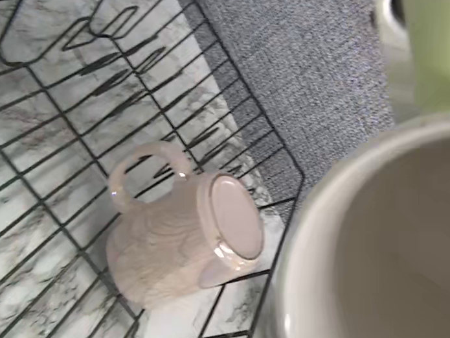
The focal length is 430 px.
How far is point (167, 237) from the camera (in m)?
0.349
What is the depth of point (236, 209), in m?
0.359
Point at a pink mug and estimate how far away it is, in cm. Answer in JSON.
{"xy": [176, 233], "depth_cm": 34.3}
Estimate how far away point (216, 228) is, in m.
0.331
